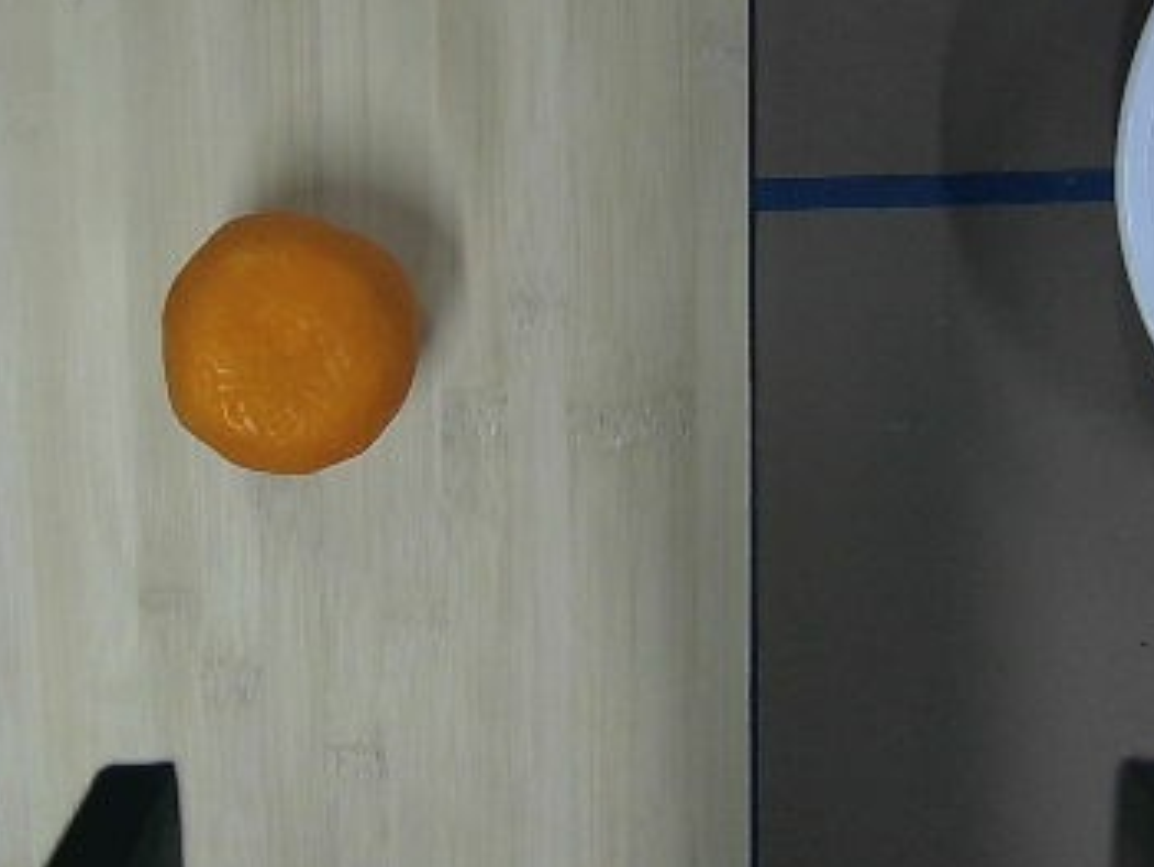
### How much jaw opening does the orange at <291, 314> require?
Probably around 6.7 cm.

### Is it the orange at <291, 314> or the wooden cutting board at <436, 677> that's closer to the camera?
That's the orange.

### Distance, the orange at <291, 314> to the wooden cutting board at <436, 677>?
Close to 14.2 cm.

